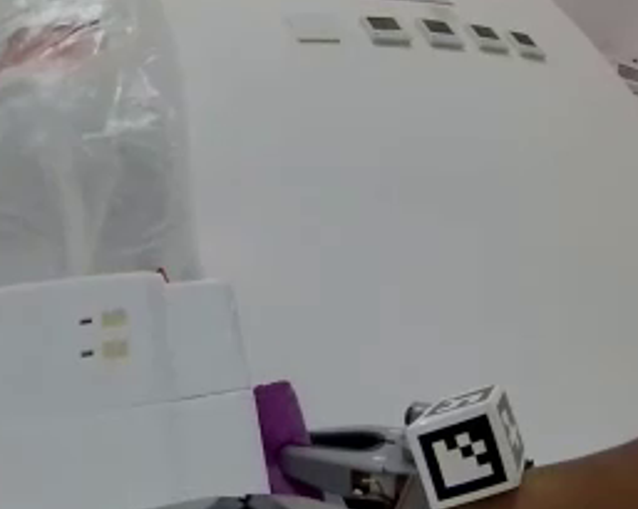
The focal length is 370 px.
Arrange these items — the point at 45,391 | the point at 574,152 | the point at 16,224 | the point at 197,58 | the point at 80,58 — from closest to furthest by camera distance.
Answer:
the point at 45,391, the point at 16,224, the point at 80,58, the point at 197,58, the point at 574,152

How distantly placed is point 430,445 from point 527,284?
0.406 meters

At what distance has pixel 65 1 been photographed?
11.18 inches

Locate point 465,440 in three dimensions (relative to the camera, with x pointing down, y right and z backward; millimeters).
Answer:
(128, 108, -245)

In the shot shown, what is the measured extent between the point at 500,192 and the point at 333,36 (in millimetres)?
442

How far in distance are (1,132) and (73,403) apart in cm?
21.5

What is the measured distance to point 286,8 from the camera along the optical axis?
2.479 feet

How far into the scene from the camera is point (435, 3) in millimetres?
896

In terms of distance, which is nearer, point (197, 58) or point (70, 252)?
point (70, 252)

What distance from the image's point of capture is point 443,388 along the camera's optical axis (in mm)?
458

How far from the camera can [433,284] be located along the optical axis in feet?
1.712

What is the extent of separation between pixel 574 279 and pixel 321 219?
1.439 feet

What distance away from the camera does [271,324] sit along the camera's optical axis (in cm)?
44.3

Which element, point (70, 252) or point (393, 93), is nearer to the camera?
point (70, 252)

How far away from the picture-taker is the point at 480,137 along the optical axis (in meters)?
0.681

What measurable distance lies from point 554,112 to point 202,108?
2.443 feet

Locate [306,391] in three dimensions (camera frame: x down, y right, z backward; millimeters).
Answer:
(158, -11, -417)

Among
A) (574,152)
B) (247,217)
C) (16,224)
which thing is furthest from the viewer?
(574,152)

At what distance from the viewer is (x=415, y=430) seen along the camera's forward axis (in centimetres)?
25.2

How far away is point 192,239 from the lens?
0.468m

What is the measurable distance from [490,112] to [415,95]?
160 mm

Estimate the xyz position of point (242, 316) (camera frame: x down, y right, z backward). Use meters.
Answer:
(0.074, -0.092, -0.437)
